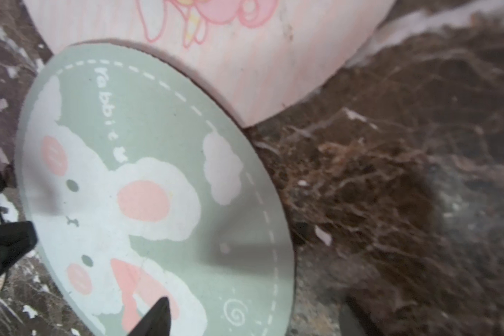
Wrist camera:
Tell me whether the coaster @ x=151, y=202 sits left of the fingers. Return a boolean. Answer: True
vertical gripper-frame offset to the coaster @ x=151, y=202? Answer: Up: 9 mm.
If the gripper moves 71 mm in the direction it points, is it still short of the coaster @ x=151, y=202, or not? Return a boolean. Answer: False
